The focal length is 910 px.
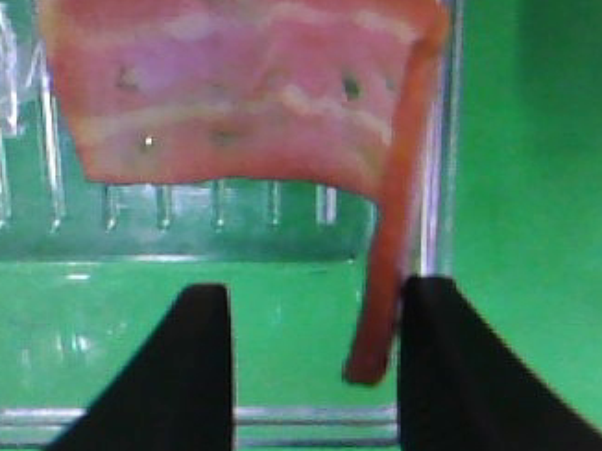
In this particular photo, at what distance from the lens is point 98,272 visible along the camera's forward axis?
194mm

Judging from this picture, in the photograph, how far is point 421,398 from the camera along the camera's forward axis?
10.6cm

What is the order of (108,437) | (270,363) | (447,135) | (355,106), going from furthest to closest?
(270,363)
(447,135)
(355,106)
(108,437)

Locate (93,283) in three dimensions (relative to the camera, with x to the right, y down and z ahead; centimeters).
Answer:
(-4.4, 1.2, 19.5)

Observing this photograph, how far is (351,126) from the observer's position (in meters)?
0.162

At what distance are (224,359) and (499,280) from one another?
0.098 meters

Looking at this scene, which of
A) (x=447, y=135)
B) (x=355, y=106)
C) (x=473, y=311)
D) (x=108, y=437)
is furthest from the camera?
(x=447, y=135)

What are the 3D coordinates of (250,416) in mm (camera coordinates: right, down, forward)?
(-8, 30, 151)

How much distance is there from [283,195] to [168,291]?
33mm

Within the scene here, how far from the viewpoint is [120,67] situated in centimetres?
17.1

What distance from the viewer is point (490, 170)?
18.5cm

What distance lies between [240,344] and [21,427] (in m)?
0.060

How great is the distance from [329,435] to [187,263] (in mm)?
57

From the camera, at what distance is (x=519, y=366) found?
9.6 cm

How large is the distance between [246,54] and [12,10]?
0.149 feet

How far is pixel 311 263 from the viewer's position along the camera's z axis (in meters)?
0.193

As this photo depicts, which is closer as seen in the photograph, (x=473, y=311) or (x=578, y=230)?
(x=473, y=311)

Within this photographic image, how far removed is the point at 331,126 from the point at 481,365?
0.254ft

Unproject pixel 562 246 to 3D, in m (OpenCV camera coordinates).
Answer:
(0.054, 0.004, 0.192)

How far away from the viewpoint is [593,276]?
0.195 metres

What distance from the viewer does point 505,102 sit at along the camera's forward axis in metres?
0.179

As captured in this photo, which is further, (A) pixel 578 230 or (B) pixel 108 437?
(A) pixel 578 230

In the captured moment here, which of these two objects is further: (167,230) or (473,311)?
(167,230)
